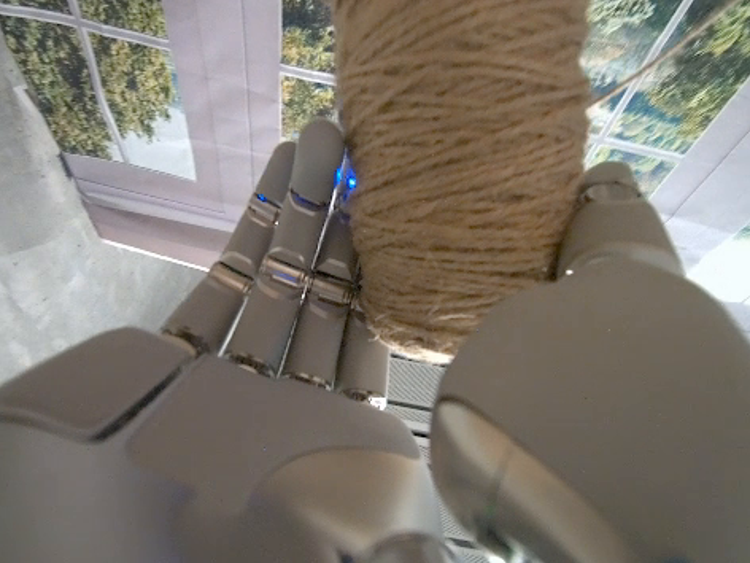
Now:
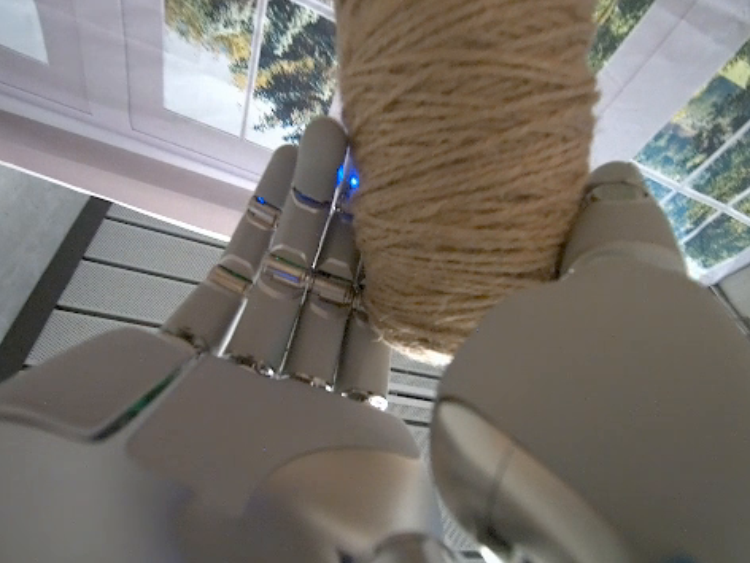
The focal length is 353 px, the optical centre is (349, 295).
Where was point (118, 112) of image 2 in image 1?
[244, 208]
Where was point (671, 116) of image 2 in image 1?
out of view
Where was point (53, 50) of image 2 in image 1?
[200, 170]
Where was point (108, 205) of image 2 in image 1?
hidden
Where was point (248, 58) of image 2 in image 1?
hidden
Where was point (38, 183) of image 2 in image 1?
[179, 263]
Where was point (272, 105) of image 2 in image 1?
hidden
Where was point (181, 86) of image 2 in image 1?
hidden
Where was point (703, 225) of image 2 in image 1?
out of view
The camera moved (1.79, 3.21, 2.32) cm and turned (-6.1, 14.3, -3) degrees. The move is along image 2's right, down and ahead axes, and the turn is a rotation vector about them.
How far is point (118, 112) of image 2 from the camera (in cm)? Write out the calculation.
Match in image 1: (244, 208)
Lens distortion: small, but non-square pixels can throw off triangulation
Depth by eye ≈ 54.3 cm
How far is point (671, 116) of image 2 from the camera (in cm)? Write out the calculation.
Match in image 1: out of view, so can't triangulate
Depth by eye ≈ 53.7 cm
